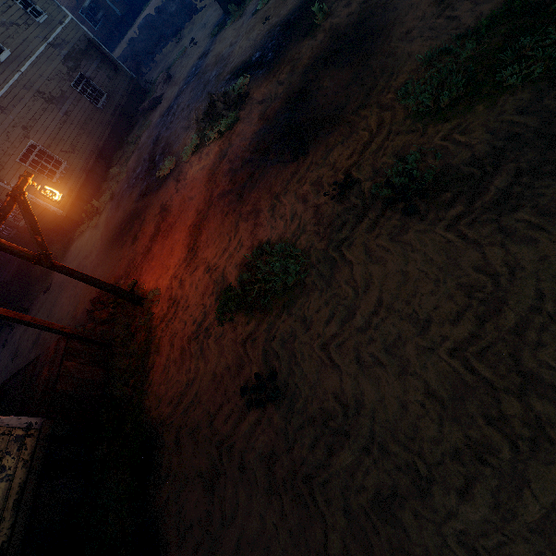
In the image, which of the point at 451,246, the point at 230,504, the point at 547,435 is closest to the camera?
the point at 547,435

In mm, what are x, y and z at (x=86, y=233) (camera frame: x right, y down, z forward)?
(-8838, -2064, 13557)

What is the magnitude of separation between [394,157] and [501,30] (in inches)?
85.1

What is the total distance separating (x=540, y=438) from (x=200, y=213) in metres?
6.97

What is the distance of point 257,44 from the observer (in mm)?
10050

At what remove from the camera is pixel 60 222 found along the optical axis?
14.5 meters

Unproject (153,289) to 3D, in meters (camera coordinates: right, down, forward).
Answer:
(-2.91, 0.27, 6.89)

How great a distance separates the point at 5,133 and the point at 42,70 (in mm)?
4593

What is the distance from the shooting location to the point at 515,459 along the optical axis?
7.40 ft

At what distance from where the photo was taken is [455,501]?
7.65 feet

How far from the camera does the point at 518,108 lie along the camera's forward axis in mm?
3449

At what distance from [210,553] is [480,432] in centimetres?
324

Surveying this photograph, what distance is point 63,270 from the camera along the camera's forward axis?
571cm

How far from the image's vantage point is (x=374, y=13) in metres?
6.24

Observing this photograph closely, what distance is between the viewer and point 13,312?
220 inches

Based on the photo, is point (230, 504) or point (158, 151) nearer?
point (230, 504)

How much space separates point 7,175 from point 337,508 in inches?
662

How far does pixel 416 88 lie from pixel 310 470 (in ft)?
17.8

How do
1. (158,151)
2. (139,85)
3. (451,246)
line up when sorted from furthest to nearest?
(139,85)
(158,151)
(451,246)

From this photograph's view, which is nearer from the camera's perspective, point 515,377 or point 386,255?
point 515,377

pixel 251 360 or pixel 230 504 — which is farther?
pixel 251 360

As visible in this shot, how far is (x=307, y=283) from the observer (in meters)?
4.24

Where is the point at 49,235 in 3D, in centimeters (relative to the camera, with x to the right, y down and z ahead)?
(-1209, -227, 1553)
